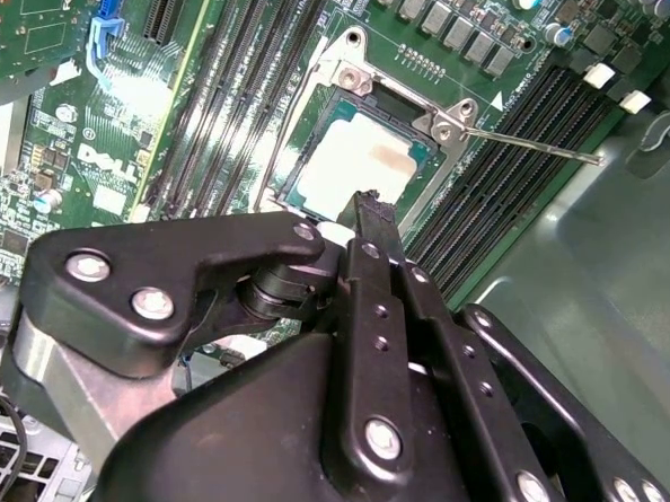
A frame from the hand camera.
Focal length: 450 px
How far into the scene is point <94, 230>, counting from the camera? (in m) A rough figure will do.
~0.08 meters
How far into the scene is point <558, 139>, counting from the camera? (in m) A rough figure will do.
~0.20 meters
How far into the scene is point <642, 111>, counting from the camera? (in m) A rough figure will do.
~0.19 meters
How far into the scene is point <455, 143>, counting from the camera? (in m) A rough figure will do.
~0.20 meters
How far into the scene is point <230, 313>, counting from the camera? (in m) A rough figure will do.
~0.11 meters
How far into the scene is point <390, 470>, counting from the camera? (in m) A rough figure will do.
~0.06 meters
